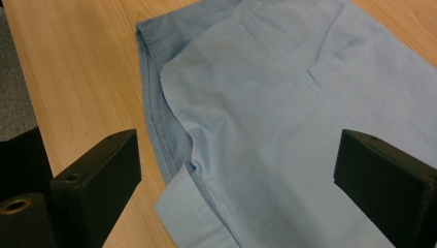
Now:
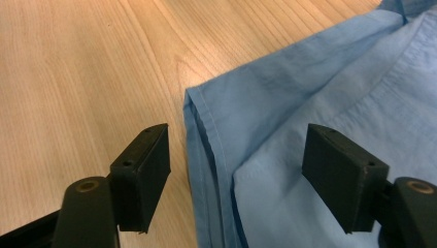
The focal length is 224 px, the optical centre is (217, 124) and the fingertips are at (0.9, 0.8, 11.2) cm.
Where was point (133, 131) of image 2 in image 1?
[111, 53]
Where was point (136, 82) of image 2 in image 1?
[113, 27]
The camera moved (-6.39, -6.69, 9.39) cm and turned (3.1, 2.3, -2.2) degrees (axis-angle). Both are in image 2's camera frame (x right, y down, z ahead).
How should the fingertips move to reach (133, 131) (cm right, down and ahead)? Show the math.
In image 1: (111, 53)
Lens distortion: small
With the camera's turn undone = (111, 53) rotated by (-3.1, -2.3, 2.2) degrees = (104, 61)
Disparity in y = 61 − 131 = -70 px
Pixels from centre = 61 − 124 = -63 px
Depth = (focal length × move down − pixels from centre × move ahead) / disparity = (224 × (-6.69) − (-63) × 9.39) / (-70) = (-1498.56 − (-591.57)) / (-70) = -906.99 / (-70) = 13.0 cm
Right of the camera = (x − centre x) × depth / focal length = (133 − 217) × 13.0 / 224 = -4.9 cm
Down from the camera = (y − centre y) × depth / focal length = (131 − 124) × 13.0 / 224 = 0.4 cm
Offset = (right, down, depth) − fingertips = (-4.9, 0.4, 13.0) − (0.9, 0.8, 11.2) = (-5.8, -0.4, 1.8) cm
Between the fingers? no
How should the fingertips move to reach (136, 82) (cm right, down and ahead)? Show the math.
In image 1: (113, 27)
Lens distortion: small
With the camera's turn undone = (113, 27) rotated by (-3.1, -2.3, 2.2) degrees = (108, 35)
Disparity in y = 35 − 82 = -47 px
Pixels from centre = 35 − 124 = -89 px
Depth = (focal length × move down − pixels from centre × move ahead) / disparity = (224 × (-6.69) − (-89) × 9.39) / (-47) = (-1498.56 − (-835.71)) / (-47) = -662.85 / (-47) = 14.1 cm
Right of the camera = (x − centre x) × depth / focal length = (136 − 217) × 14.1 / 224 = -5.1 cm
Down from the camera = (y − centre y) × depth / focal length = (82 − 124) × 14.1 / 224 = -2.6 cm
Offset = (right, down, depth) − fingertips = (-5.1, -2.6, 14.1) − (0.9, 0.8, 11.2) = (-6.0, -3.4, 2.9) cm
Between the fingers? no
